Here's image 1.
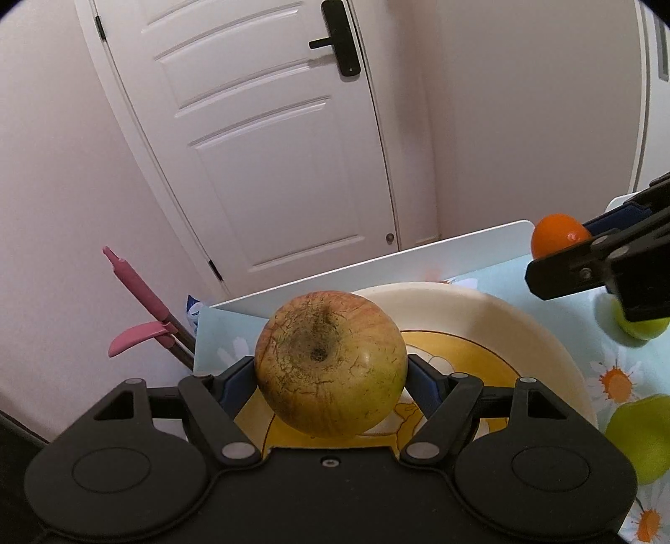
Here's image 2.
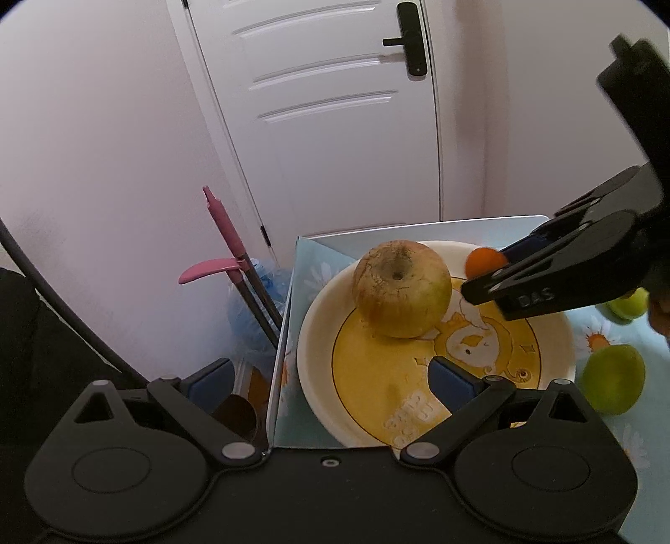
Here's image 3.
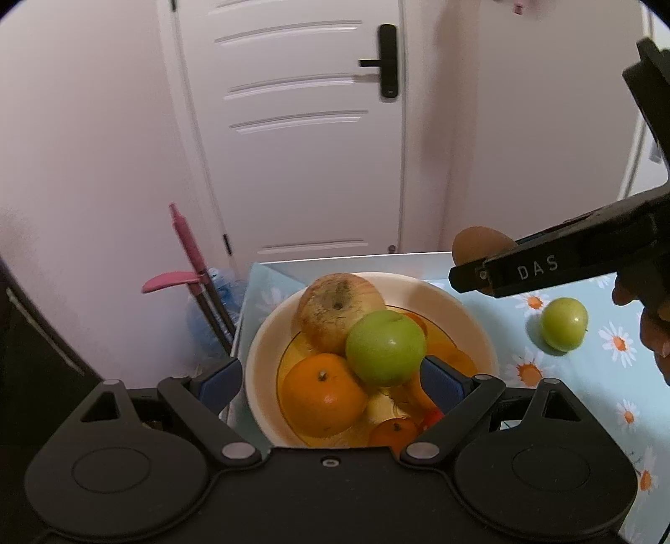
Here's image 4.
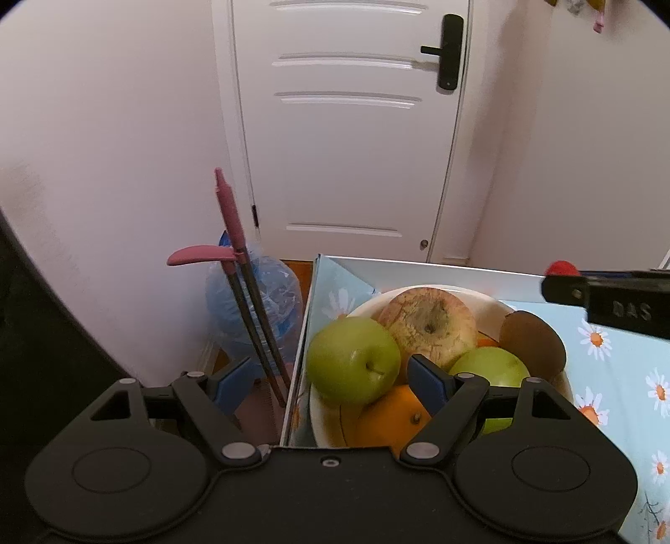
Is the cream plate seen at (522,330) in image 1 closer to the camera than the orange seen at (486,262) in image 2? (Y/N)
Y
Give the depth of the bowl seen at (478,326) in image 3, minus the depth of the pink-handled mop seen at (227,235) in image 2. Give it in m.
-0.159 m
